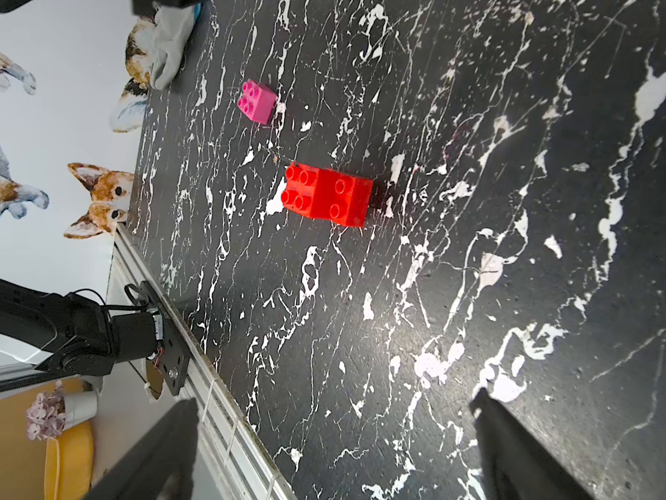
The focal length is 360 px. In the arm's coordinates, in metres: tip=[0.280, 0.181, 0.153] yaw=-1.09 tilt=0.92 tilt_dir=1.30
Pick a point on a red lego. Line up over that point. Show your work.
Red lego: pixel (325, 194)
Going straight down, the gripper lands at: (520, 338)
Gap right in the image ≈ -0.105 m
Gap up in the image ≈ 0.081 m
Image right, in the arm's axes = (cos(yaw), sin(yaw)) = (cos(-1.09), sin(-1.09)) = (0.462, -0.887)
Image up, in the arm's axes = (-sin(yaw), cos(yaw)) = (0.887, 0.462)
Move = gap right · image right + gap up · image up = -0.105 · (0.462, -0.887) + 0.081 · (0.887, 0.462) = (0.023, 0.131) m
Goal = tip + move = (0.280, 0.181) + (0.023, 0.131) = (0.303, 0.312) m
Distance to move = √(0.023² + 0.131²) = 0.133 m
Lined up before the move (within 0.02 m)? 0.133 ≥ 0.02, so no
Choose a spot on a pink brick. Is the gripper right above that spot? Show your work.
Pink brick: pixel (258, 99)
Going straight down, the gripper lands at: (520, 338)
Gap right in the image ≈ -0.238 m
Gap up in the image ≈ 0.191 m
Image right, in the arm's axes = (cos(yaw), sin(yaw)) = (cos(-1.09), sin(-1.09)) = (0.462, -0.887)
Image up, in the arm's axes = (-sin(yaw), cos(yaw)) = (0.887, 0.462)
Move = gap right · image right + gap up · image up = -0.238 · (0.462, -0.887) + 0.191 · (0.887, 0.462) = (0.059, 0.299) m
Goal = tip + move = (0.280, 0.181) + (0.059, 0.299) = (0.339, 0.480) m
Distance to move = √(0.059² + 0.299²) = 0.305 m
Lined up (within 0.02 m)? 0.305 ≥ 0.02, so no
